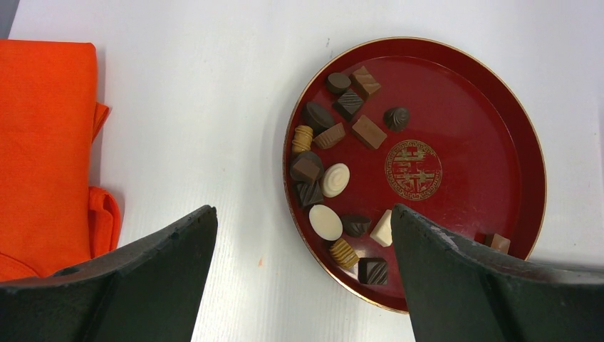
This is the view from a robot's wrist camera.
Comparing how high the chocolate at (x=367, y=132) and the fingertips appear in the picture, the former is higher.
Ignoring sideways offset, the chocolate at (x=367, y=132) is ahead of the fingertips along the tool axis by 17 cm.
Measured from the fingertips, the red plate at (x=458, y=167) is 28 cm away.
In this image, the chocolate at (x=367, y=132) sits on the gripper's right.
